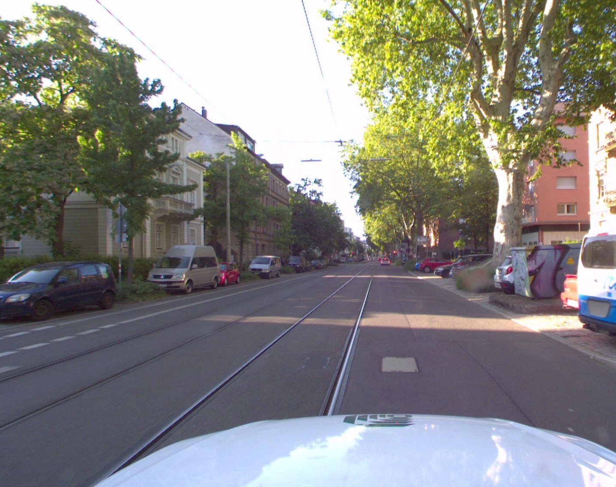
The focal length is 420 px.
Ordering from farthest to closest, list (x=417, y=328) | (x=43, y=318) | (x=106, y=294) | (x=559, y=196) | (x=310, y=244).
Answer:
1. (x=310, y=244)
2. (x=559, y=196)
3. (x=106, y=294)
4. (x=43, y=318)
5. (x=417, y=328)

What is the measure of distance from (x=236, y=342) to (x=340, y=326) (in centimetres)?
253

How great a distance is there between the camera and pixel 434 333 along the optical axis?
831cm

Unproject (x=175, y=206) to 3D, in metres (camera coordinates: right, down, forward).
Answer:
(-9.33, -2.65, 32.71)

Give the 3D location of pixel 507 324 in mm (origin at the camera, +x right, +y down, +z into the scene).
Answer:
(4666, 1852, 9140)

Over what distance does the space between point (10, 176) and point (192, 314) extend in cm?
1123

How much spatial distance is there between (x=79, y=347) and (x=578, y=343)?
29.5 ft

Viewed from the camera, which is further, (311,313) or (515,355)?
(311,313)

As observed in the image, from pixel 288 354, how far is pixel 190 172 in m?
33.9

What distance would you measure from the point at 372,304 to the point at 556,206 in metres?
37.3

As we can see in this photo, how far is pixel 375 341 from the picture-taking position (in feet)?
24.8

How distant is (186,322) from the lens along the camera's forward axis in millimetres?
10972

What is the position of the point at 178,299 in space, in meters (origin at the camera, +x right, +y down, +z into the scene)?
(-5.13, 2.29, 18.24)

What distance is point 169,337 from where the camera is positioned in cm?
883

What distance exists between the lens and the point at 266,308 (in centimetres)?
1354

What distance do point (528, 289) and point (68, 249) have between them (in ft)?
84.5

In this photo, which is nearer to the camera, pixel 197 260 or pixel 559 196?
pixel 197 260

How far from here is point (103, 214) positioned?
26.9 meters

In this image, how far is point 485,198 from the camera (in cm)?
4610

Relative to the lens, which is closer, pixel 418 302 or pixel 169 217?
pixel 418 302

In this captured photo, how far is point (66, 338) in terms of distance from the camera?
30.7 ft

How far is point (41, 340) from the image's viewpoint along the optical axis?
369 inches

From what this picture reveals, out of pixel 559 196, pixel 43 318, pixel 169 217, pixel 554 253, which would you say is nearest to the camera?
pixel 554 253
